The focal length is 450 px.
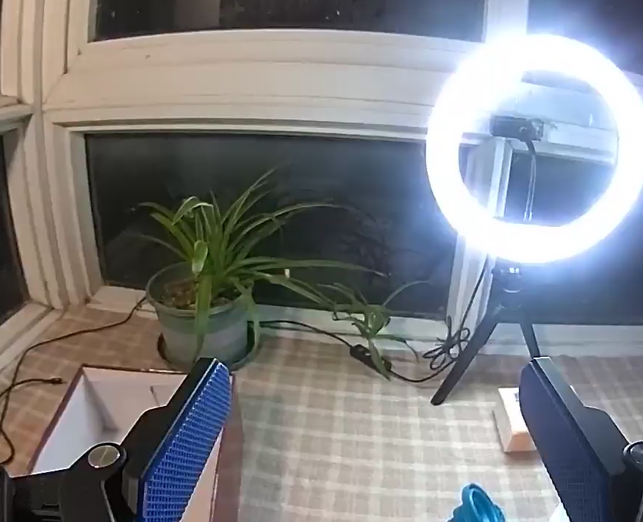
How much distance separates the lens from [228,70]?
22.28 inches

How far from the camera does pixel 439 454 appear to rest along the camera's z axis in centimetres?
49.3

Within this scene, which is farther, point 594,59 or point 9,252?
point 9,252

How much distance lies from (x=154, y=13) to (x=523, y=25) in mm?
528

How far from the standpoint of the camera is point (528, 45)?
37.5 centimetres

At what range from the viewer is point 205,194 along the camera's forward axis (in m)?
0.706

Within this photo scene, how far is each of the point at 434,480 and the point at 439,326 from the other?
0.996ft

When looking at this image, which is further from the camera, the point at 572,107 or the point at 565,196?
the point at 565,196

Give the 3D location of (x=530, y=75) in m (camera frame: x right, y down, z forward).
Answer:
(0.264, -0.239, 0.503)

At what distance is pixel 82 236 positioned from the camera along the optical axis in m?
0.744

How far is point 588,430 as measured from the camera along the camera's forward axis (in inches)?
2.97

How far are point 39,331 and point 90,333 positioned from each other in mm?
105

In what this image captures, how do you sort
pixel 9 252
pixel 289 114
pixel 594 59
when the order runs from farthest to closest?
pixel 9 252, pixel 289 114, pixel 594 59

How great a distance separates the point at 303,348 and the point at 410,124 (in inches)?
14.58

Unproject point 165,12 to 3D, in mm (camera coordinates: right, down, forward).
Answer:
(-242, -363, 572)

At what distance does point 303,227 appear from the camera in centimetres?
69.7

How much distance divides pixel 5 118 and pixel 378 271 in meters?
0.653

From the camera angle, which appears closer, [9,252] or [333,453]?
[333,453]

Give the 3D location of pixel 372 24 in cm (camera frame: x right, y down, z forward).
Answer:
(6.2, -31.5, 54.2)

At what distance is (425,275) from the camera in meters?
0.700

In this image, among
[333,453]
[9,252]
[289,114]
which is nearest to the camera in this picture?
[333,453]

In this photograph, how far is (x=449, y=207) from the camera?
1.565ft

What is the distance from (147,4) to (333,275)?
511mm
